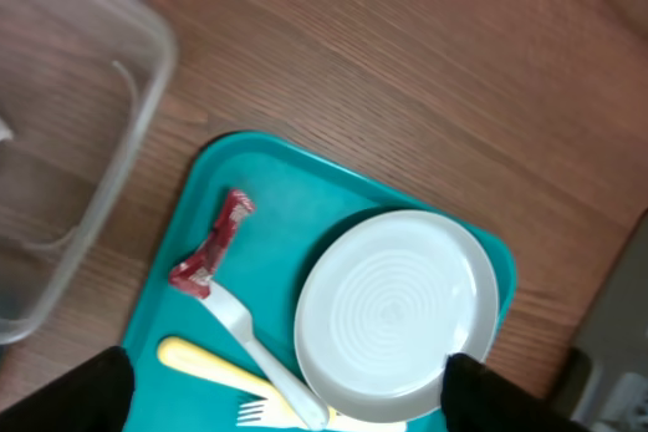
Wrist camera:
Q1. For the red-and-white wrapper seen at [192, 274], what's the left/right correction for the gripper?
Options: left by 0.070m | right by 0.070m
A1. left by 0.070m

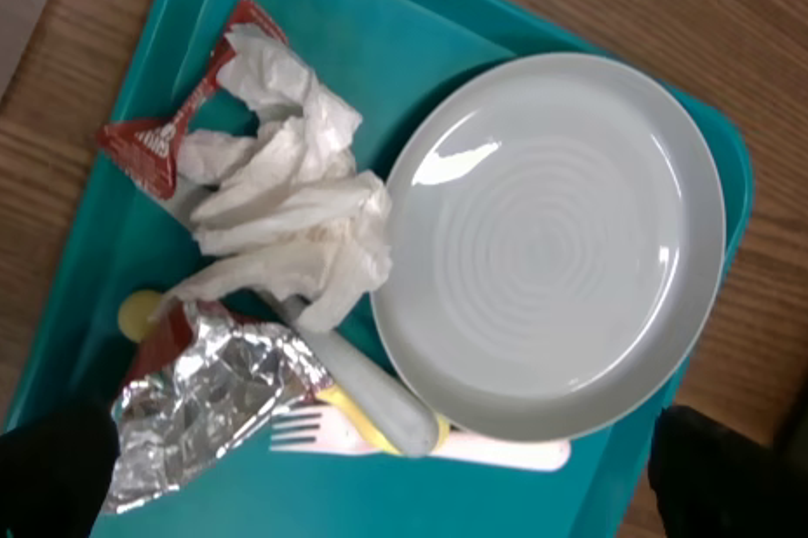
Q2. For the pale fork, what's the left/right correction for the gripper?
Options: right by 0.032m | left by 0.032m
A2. left by 0.032m

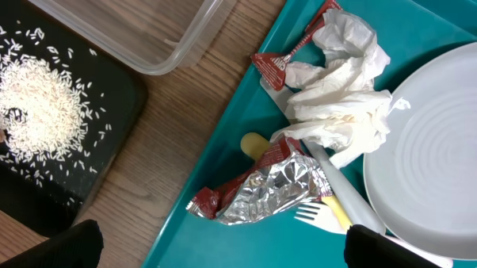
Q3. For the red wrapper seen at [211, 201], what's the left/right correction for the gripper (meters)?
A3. Left by 0.010m.

